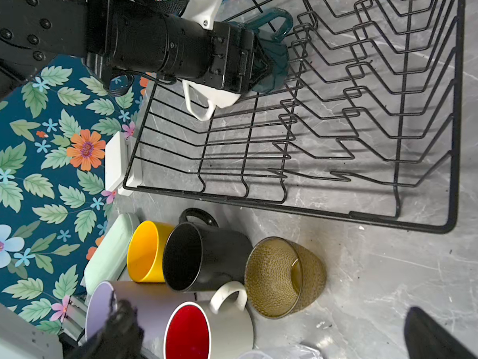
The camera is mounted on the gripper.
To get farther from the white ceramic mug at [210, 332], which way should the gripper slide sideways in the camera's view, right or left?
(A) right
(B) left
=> (A)
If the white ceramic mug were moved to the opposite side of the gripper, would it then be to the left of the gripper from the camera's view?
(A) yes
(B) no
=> (B)
